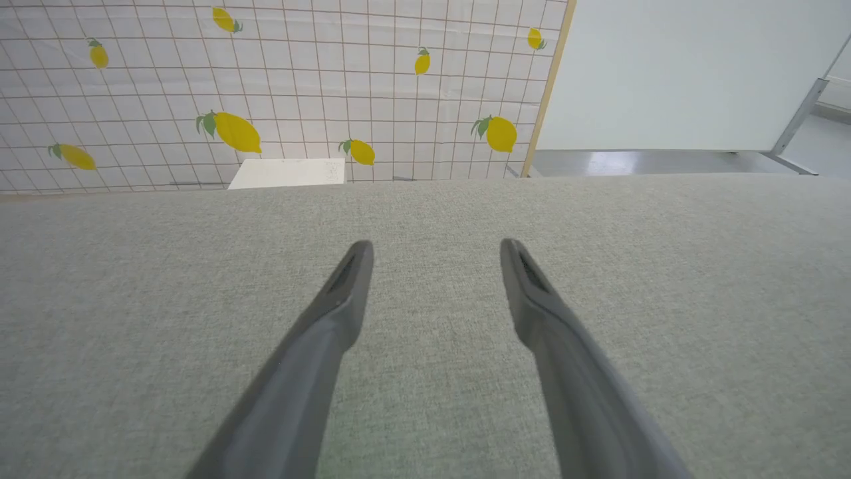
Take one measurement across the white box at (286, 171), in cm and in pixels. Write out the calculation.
True size ~ 22.5 cm
Opposite edges: (236, 174), (344, 169)
Size in pixels = sqrt((344 - 236)**2 + (174 - 169)**2) = 108 px
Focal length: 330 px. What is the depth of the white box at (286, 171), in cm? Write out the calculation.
Depth = focal length * true size / size in pixels = 330 * 22.5 / 108 = 68.8 cm
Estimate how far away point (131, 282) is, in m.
0.171
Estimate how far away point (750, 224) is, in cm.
26.0
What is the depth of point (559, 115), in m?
1.004
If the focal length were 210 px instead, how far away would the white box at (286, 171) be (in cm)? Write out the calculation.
Depth = focal length * true size / size in pixels = 210 * 22.5 / 108 = 43.8 cm
